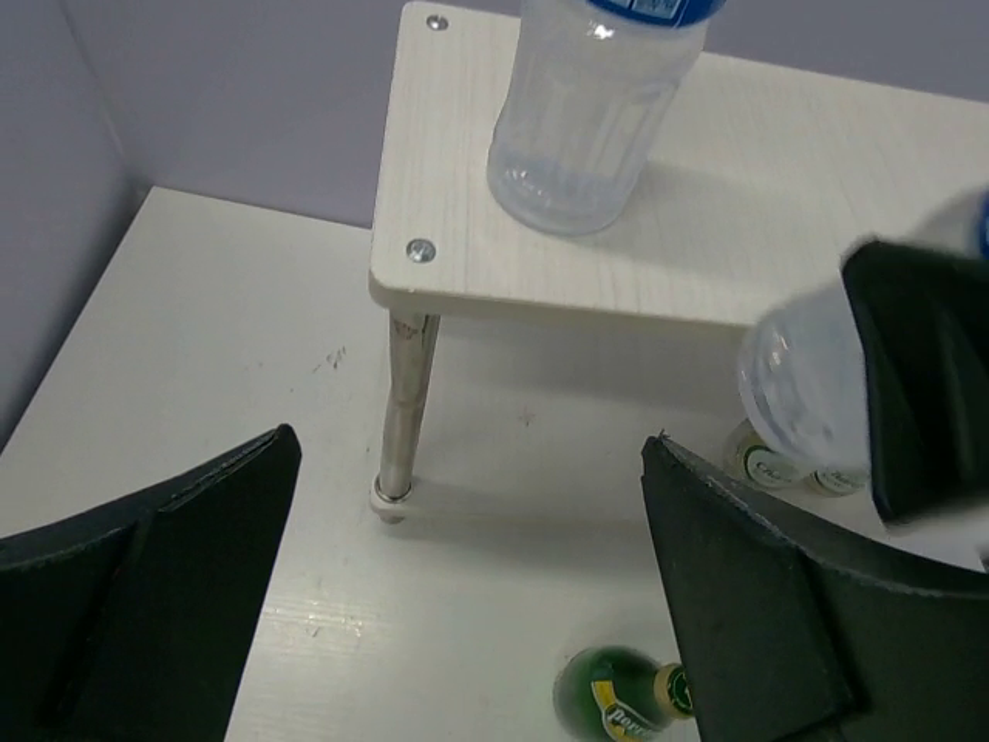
**So is the plastic bottle at (603, 65) left of the fingers, or right of them?**
right

**left/right distance from the fingertips to the green bottle at (612, 694)
Round it. Don't use digits.**
right eight centimetres

**Looking down the gripper's axis, how far ahead of the tips is the plastic bottle at (603, 65)? Round it. Don't use digits.**
thirteen centimetres

